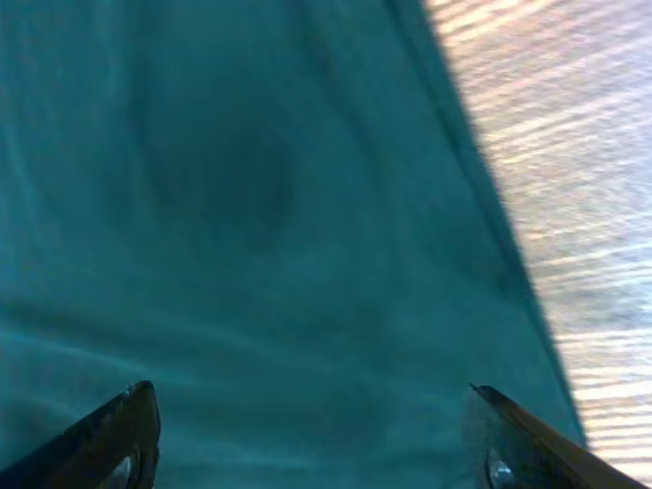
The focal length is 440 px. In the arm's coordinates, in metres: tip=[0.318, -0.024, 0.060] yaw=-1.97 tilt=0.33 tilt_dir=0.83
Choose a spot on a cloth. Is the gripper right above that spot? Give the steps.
Cloth: pixel (198, 218)
Spot straight below the gripper: (382, 279)
Error right in the picture: about -0.076 m
Error up in the picture: about 0.017 m
Picture right, in the arm's axes = (cos(yaw), sin(yaw)) = (cos(-1.97), sin(-1.97)) = (-0.389, -0.921)
Picture up, in the arm's axes = (-sin(yaw), cos(yaw)) = (0.921, -0.389)
Move = error right * picture right + error up * picture up = -0.076 * (-0.389, -0.921) + 0.017 * (0.921, -0.389) = (0.045, 0.063) m
New position = tip + move = (0.318, -0.024) + (0.045, 0.063) = (0.363, 0.039) m
Length of the move = sqrt(0.045^2 + 0.063^2) = 0.077 m
Lined up (within 0.02 m)? 0.077 >= 0.02, so no
